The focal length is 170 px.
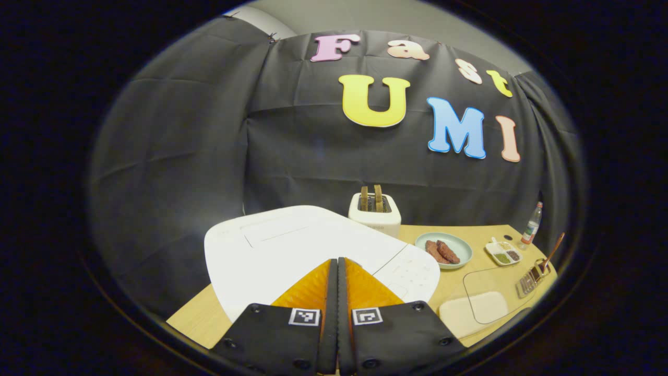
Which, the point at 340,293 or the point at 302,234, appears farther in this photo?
the point at 302,234

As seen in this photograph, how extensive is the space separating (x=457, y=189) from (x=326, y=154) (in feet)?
2.159

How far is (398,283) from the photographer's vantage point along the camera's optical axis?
0.406 ft

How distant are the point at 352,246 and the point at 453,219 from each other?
0.743m

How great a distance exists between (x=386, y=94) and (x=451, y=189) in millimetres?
599

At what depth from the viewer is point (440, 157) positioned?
0.647 m

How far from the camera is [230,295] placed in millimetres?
102

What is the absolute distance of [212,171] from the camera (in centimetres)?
64.9

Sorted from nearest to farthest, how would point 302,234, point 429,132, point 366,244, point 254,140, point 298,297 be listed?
point 298,297, point 366,244, point 302,234, point 429,132, point 254,140

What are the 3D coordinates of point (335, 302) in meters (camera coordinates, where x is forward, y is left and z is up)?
(0.078, 0.000, -0.075)

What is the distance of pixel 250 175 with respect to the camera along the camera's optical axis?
83.2 cm

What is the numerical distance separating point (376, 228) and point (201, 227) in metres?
0.800

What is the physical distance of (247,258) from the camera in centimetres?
16.6

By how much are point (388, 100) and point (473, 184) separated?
625mm

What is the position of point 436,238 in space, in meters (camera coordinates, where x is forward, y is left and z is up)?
(0.463, -0.339, -0.183)

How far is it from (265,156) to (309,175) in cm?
27.3

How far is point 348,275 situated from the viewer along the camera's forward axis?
114 mm

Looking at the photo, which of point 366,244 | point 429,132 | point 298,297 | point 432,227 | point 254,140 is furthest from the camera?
point 254,140

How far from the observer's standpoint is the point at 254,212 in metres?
0.866

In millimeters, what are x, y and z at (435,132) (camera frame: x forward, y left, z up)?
(631, -466, 304)

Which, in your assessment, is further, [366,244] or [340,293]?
[366,244]

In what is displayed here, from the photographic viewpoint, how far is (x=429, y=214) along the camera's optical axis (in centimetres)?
70.0
